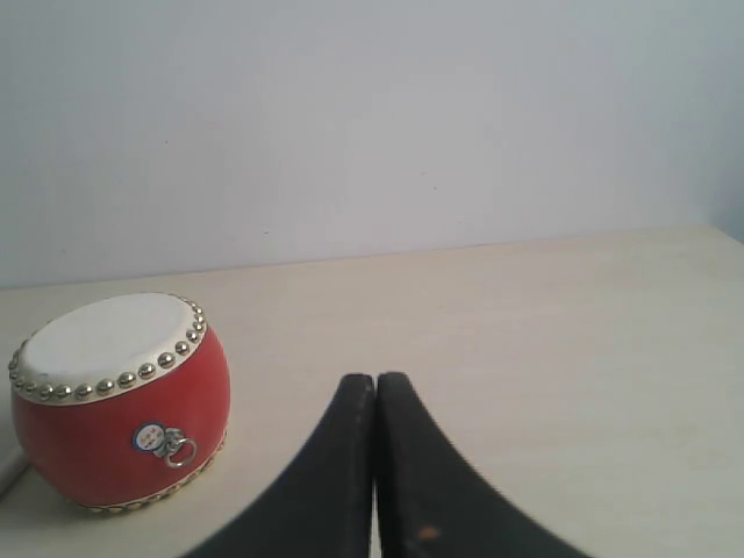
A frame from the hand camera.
the drum separation from fingertips (m): 0.27
